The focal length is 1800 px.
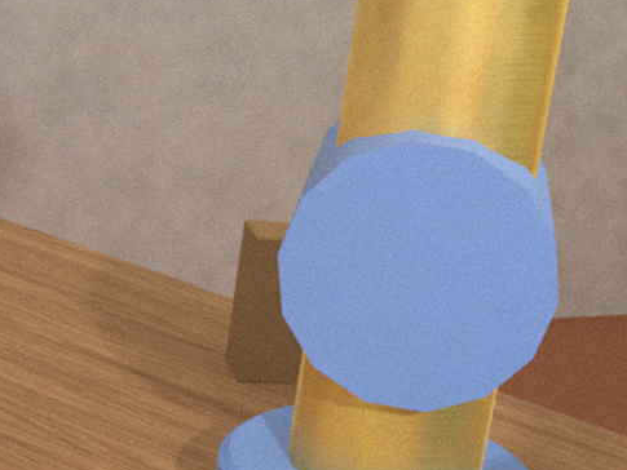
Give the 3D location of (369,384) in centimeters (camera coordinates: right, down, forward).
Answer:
(2.0, 5.3, 63.9)

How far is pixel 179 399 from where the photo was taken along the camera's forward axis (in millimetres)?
831

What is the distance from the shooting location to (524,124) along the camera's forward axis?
63.8 cm

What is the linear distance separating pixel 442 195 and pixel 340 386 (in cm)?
9.0

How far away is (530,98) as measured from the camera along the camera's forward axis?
0.636 meters

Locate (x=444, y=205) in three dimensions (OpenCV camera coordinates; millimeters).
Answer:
(45, -10, 619)

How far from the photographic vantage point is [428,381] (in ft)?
2.090

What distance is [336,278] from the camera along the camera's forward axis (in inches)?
24.79

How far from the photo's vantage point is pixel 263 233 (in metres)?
0.846

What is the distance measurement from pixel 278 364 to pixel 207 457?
10.0 centimetres

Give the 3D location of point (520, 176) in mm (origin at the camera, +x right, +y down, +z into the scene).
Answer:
(72, -21, 626)

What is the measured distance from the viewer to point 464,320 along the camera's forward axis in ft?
2.066

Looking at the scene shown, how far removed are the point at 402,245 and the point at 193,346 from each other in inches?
11.55

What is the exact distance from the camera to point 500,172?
614 millimetres

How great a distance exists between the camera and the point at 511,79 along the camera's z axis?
2.058 ft
